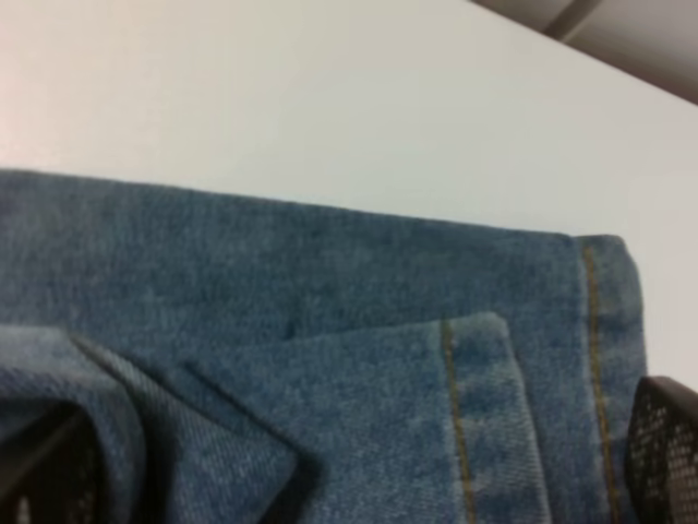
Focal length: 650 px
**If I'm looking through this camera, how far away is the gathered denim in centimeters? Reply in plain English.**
About 13.6 cm from the camera.

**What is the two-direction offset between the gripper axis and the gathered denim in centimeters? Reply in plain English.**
Just 2.0 cm to the left and 0.4 cm up.

